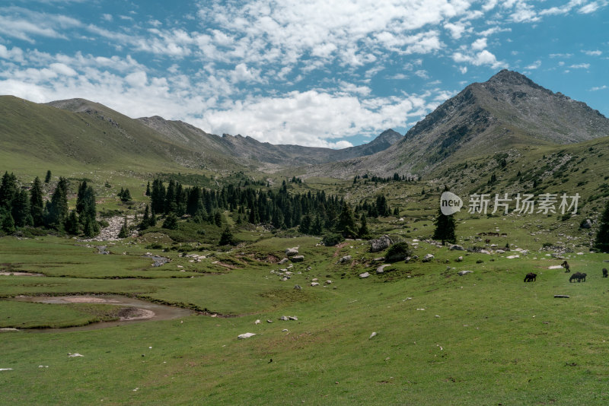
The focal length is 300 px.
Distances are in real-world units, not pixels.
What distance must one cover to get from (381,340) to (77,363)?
2680 cm

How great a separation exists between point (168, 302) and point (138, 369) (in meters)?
26.2

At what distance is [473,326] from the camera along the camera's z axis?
25625 millimetres

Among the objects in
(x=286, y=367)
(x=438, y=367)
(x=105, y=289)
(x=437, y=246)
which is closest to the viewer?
(x=438, y=367)

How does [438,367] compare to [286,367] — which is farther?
[286,367]

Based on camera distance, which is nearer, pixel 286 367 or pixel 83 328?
pixel 286 367

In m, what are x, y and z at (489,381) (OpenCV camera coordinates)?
(10.09, 9.76, 16.52)

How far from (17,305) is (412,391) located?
2042 inches

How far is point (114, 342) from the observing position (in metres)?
33.3

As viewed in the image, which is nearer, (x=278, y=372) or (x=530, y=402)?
(x=530, y=402)

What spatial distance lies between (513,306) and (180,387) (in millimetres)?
30316

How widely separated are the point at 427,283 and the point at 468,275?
610 cm

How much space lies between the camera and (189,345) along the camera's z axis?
108 ft

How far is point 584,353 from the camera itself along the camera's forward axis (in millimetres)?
17641

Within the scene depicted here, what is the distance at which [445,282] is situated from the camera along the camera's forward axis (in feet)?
151

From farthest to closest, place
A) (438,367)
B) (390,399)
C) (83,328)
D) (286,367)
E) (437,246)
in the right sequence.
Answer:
1. (437,246)
2. (83,328)
3. (286,367)
4. (438,367)
5. (390,399)

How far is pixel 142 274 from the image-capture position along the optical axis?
226 ft

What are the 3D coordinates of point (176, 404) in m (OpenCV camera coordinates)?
(-8.15, 12.92, 19.31)

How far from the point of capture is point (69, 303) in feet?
147

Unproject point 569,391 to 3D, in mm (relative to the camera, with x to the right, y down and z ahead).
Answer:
(12225, 8707, 13961)

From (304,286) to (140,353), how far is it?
38506mm

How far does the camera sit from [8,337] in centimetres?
3231

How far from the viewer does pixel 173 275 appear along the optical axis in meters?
71.2
